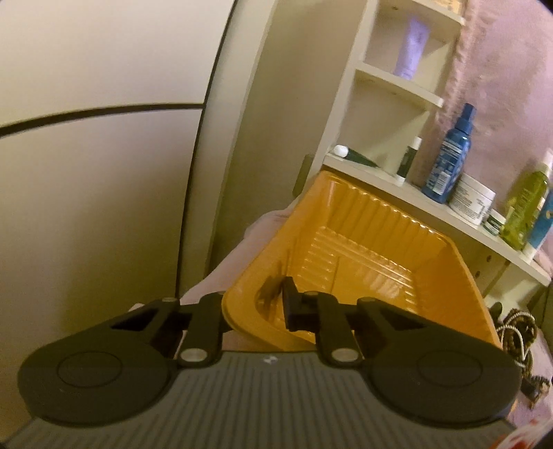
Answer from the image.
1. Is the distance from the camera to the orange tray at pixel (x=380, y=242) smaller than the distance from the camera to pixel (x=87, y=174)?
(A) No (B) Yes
A
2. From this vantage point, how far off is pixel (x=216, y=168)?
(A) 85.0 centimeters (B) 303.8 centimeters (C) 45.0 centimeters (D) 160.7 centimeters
C
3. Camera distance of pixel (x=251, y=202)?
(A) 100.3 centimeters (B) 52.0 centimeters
B
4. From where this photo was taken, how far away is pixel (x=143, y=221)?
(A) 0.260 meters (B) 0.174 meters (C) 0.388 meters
C
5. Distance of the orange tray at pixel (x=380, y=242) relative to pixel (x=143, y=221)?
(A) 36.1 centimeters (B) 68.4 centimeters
A
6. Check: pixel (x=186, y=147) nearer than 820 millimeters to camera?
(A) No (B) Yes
B
